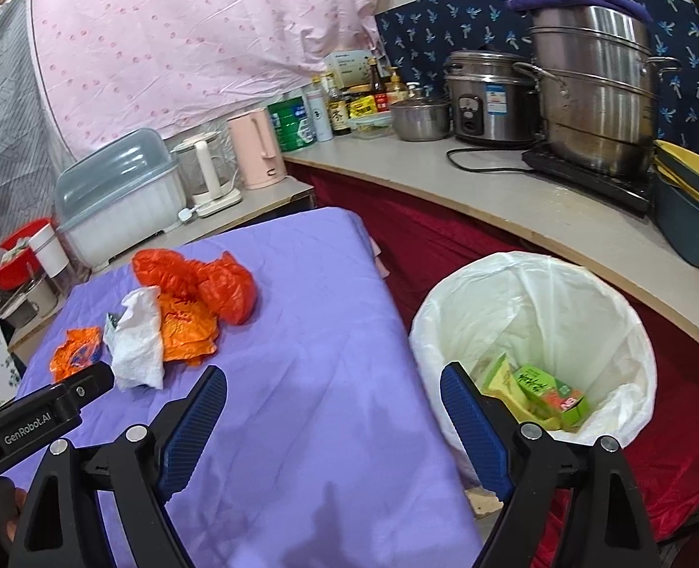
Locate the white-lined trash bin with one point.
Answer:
[621,302]

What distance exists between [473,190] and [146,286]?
50.8 cm

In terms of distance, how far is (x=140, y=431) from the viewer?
0.063m

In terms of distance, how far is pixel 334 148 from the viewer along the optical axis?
0.887 meters

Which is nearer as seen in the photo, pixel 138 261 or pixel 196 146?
pixel 138 261

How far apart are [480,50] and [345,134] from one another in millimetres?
598

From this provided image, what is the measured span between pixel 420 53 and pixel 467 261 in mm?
916

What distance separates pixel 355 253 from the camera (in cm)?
45.2

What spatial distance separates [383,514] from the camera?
17.6 centimetres

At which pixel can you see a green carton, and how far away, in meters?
(551,394), 0.307 meters

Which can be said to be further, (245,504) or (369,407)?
(369,407)

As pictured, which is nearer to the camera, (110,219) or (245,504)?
(245,504)

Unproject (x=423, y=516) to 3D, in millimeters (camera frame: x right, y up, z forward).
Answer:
(55, -166, 170)

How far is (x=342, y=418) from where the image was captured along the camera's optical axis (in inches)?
9.75

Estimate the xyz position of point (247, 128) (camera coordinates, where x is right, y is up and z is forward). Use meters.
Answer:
(-0.291, 0.451, 0.778)

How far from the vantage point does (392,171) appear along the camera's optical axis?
614 mm

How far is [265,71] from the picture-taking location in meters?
0.879

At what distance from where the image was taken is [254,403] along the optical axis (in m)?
0.268

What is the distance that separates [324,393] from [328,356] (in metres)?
0.045
